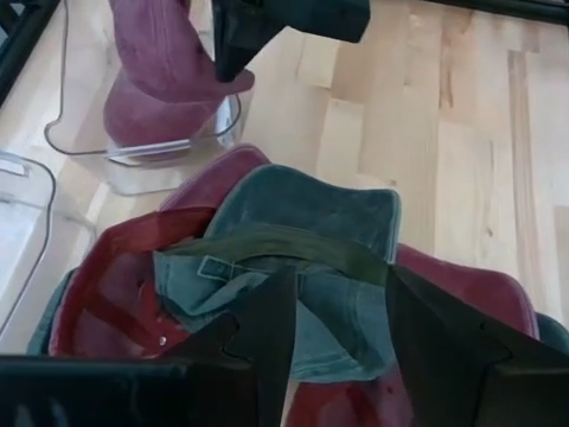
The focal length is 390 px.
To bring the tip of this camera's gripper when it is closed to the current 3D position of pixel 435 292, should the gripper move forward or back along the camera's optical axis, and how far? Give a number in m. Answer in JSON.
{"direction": "back", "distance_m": 0.025}

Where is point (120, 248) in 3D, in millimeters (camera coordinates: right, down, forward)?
(-131, 28, 310)

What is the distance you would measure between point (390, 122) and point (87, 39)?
41.2 centimetres

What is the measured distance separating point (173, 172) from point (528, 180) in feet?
1.389

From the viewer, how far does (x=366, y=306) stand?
0.966 ft

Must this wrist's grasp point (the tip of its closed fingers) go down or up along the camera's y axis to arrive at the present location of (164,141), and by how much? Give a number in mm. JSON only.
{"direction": "up", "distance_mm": 98}

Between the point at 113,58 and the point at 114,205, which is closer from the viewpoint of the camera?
the point at 114,205

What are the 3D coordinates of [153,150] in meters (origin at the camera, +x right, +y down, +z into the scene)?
(-0.144, -0.070, 0.426)

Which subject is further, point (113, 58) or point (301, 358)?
point (113, 58)

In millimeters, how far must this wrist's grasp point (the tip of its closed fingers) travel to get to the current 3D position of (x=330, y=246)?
271

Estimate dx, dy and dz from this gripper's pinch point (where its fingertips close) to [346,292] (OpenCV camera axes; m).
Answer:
(0.037, 0.044, 0.200)

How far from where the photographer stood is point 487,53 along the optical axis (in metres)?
0.533

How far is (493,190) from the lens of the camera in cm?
44.9

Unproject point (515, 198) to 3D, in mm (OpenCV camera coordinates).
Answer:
(274, -18, 446)

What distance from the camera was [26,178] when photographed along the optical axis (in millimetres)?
435

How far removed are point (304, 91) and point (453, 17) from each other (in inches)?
10.64

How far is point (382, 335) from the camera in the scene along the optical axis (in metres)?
0.282

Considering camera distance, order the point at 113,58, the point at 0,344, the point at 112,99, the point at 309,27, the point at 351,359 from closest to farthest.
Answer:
1. the point at 309,27
2. the point at 351,359
3. the point at 0,344
4. the point at 112,99
5. the point at 113,58

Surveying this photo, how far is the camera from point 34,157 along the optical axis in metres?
0.445

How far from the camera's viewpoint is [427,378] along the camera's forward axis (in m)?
0.076

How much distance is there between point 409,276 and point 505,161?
45.1cm

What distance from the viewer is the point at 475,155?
0.466m

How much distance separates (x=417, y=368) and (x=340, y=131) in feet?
1.370

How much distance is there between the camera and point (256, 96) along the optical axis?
0.488m

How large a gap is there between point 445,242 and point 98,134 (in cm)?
41.9

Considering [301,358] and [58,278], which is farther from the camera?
[58,278]

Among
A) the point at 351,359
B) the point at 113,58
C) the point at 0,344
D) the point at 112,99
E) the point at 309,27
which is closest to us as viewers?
the point at 309,27
